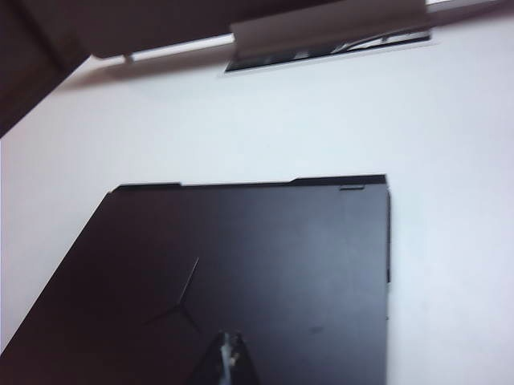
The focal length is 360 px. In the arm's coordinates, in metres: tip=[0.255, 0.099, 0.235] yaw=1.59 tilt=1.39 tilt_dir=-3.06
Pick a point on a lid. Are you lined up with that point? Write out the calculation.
Lid: at (266, 273)
Going straight down, the gripper lands: below the picture
Offset right in the picture ≈ -0.054 m
Offset up in the picture ≈ 0.151 m
Picture right, in the arm's axes = (cos(yaw), sin(yaw)) = (cos(1.59), sin(1.59)) = (-0.019, 1.000)
Picture up, in the arm's axes = (-sin(yaw), cos(yaw)) = (-1.000, -0.019)
Move = offset right · picture right + offset up · picture up = -0.054 · (-0.019, 1.000) + 0.151 · (-1.000, -0.019) = (-0.150, -0.057) m
New position = tip + move = (0.255, 0.099) + (-0.150, -0.057) = (0.105, 0.042) m
Distance to move = √((-0.150)² + (-0.057)²) = 0.160 m
Lined up (within 0.02 m)? 0.160 ≥ 0.02, so no
